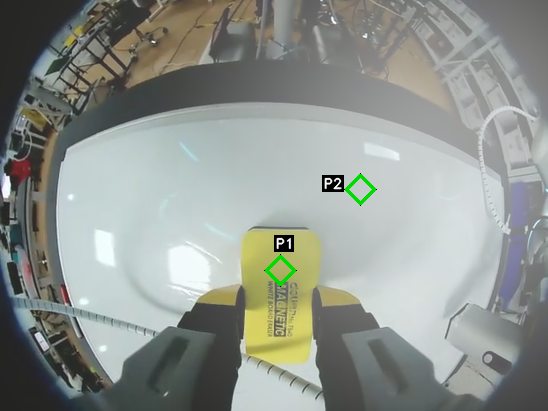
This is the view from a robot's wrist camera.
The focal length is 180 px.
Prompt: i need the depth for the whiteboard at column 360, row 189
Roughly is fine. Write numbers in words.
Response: Thirteen centimetres

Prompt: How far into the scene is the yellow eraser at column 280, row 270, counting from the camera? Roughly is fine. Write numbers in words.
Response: Ten centimetres

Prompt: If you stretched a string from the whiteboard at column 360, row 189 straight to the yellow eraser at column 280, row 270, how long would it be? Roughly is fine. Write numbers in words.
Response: Nine centimetres

